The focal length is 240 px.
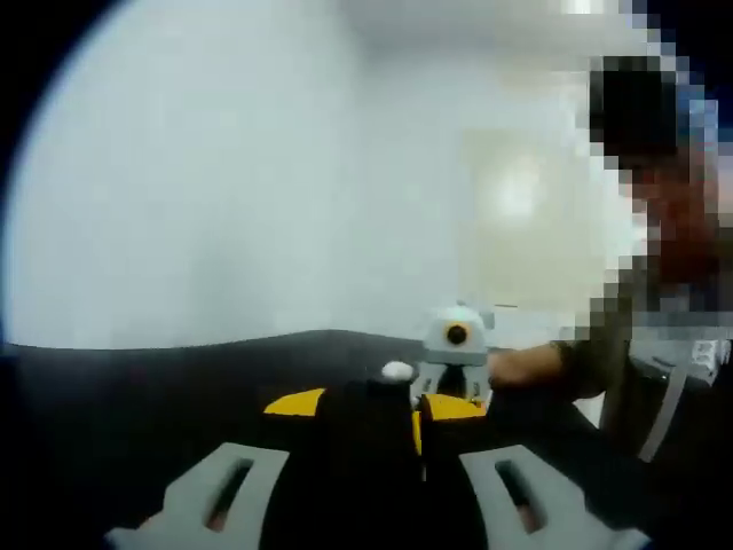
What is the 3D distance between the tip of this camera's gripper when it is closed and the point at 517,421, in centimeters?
22.6

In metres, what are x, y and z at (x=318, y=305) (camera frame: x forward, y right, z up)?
(0.848, -0.200, -0.082)

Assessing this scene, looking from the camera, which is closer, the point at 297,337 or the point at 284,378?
the point at 284,378

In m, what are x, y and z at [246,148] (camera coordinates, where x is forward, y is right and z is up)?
(0.485, -0.327, 0.342)

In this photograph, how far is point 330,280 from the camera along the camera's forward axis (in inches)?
35.72

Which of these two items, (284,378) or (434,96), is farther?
(434,96)

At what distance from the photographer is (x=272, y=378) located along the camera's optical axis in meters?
0.322

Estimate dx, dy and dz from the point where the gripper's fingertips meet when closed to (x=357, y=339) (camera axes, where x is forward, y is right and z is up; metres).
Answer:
(0.636, -0.052, -0.133)

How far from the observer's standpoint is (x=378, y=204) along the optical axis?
93.4 cm

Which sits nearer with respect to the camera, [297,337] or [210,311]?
[210,311]

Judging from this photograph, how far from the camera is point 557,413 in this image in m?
0.213

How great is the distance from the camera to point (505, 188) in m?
0.758

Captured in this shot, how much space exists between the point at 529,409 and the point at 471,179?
811 millimetres

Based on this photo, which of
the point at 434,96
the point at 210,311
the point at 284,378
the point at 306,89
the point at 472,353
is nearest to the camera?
the point at 472,353

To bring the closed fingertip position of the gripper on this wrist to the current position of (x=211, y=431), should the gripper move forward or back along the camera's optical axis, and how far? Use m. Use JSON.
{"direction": "forward", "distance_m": 0.024}

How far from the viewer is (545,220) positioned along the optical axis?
699 mm

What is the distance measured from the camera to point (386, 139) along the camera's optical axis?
94.4cm

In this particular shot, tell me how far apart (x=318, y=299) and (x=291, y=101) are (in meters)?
0.703

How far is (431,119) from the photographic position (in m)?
0.875

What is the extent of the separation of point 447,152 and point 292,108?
0.609 meters

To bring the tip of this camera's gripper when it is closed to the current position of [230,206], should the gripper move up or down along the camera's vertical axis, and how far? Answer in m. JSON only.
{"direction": "up", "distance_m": 0.229}

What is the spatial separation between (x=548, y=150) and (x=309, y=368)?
110.4cm

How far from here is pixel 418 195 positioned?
0.879 metres

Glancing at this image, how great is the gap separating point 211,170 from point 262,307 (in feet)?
1.260

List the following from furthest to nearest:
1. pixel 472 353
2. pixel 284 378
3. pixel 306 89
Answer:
pixel 306 89
pixel 284 378
pixel 472 353

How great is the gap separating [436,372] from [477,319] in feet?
0.247

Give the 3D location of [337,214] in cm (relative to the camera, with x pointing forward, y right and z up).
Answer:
(93.2, -15.0, 26.9)
